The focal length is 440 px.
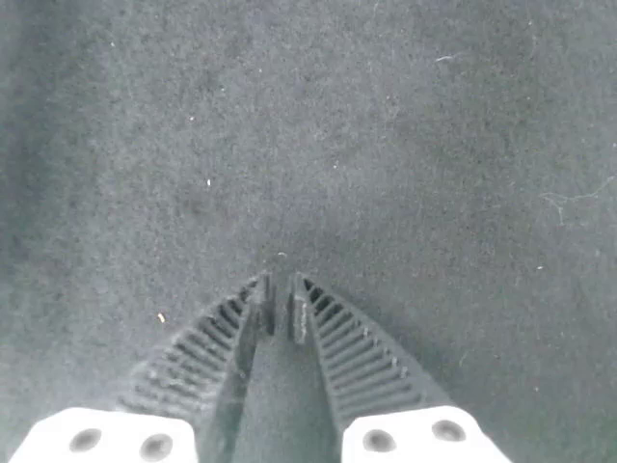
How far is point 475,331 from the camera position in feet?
0.461

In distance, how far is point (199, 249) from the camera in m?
0.135

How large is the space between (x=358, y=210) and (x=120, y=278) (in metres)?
0.077

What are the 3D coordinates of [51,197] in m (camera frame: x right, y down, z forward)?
(-0.077, -0.009, 0.135)

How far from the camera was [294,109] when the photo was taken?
14.2 centimetres

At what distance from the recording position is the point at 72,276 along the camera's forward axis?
134 millimetres

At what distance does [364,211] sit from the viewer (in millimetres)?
141

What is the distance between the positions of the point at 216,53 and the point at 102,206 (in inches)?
2.45

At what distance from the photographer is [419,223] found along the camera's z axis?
14.2 cm

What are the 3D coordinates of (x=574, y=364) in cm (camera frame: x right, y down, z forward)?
(8.8, 4.5, 14.3)

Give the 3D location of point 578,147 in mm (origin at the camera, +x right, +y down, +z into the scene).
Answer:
(96, -28, 152)

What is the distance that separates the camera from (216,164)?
0.139m

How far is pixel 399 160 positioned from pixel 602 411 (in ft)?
0.350

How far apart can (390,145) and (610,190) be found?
0.261 feet

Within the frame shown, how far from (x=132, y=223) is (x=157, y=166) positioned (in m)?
0.019

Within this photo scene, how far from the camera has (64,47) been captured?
0.473 ft

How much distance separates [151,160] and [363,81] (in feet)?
0.245

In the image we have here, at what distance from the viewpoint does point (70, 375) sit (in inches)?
5.13
